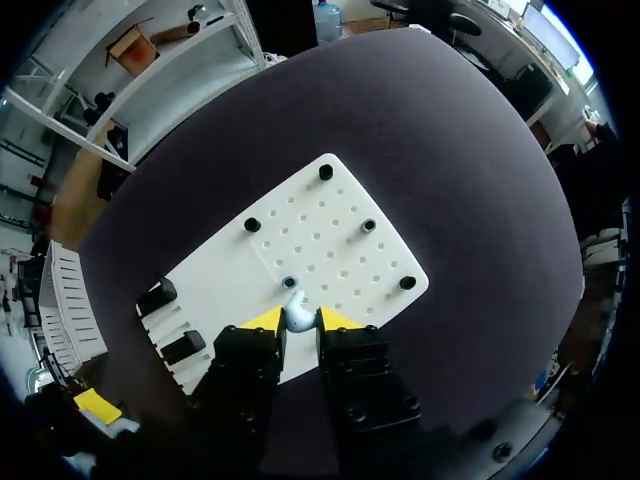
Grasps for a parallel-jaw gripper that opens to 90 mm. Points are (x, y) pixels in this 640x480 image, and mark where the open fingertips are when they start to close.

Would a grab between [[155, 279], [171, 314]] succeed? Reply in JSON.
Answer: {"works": true}

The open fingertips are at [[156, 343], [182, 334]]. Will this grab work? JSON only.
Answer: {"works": false, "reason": "misses"}

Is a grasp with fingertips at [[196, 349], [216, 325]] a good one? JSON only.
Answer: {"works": true}

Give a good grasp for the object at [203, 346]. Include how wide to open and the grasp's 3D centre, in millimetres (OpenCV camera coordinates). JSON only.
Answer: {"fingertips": [[179, 318], [231, 353]], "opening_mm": 66, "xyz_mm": [-101, 100, 170]}

